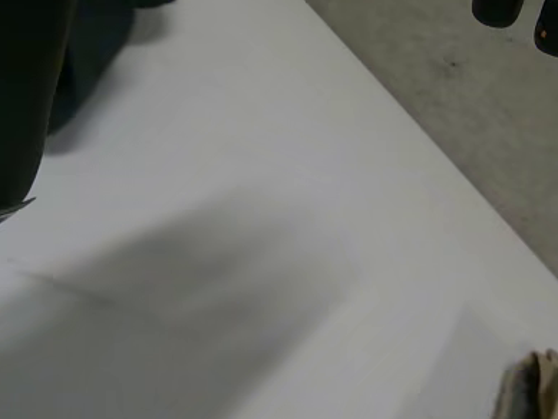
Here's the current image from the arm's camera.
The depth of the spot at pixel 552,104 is 22.8 inches.
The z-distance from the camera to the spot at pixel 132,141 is 12.6 inches.
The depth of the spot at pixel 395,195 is 19.2 inches.
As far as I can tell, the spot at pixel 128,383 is 9.0 inches from the camera.
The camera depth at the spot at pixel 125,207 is 11.2 inches.
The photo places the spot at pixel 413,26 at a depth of 24.9 inches.
